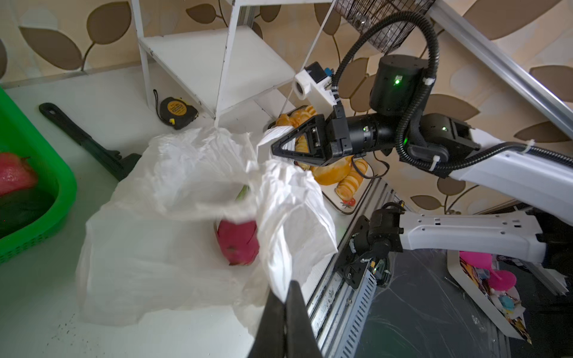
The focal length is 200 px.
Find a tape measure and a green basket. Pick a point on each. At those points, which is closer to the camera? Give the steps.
Tape measure: at (176, 113), depth ≈ 47.4 cm
Green basket: at (52, 173), depth ≈ 27.8 cm
Comparison: 27.8 < 47.4
Answer: green basket
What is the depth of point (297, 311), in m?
0.072
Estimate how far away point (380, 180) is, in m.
0.741
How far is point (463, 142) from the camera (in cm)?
25.9
